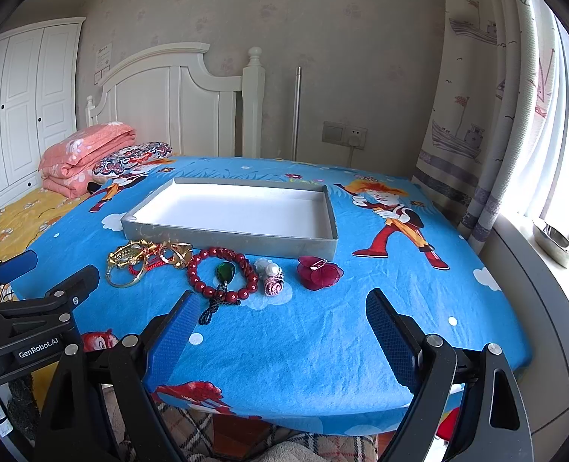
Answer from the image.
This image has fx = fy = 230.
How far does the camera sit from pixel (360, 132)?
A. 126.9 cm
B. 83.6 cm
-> B. 83.6 cm
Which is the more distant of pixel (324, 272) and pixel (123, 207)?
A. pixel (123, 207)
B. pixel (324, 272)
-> A. pixel (123, 207)
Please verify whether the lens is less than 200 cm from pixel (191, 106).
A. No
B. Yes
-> B. Yes
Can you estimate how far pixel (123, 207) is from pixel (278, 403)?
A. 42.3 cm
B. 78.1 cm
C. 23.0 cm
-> A. 42.3 cm
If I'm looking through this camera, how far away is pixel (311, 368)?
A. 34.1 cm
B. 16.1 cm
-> B. 16.1 cm
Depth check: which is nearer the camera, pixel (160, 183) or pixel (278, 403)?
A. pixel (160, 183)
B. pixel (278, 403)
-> B. pixel (278, 403)
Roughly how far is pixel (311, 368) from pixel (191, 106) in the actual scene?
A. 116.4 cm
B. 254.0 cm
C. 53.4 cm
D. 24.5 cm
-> A. 116.4 cm
